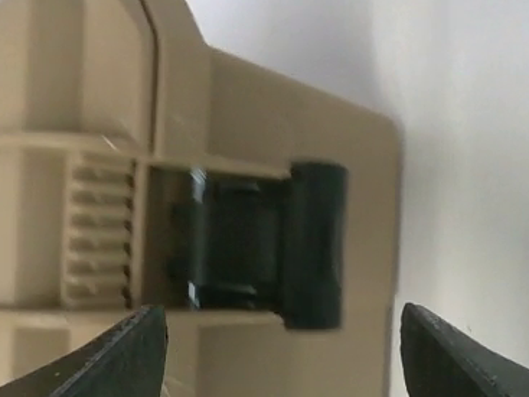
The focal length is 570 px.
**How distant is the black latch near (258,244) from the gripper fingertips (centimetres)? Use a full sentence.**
Measured at the fingertips, my distance to the black latch near (258,244) is 7.0 centimetres.

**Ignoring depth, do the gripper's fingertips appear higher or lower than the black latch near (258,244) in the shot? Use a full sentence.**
The gripper's fingertips are lower in the shot.

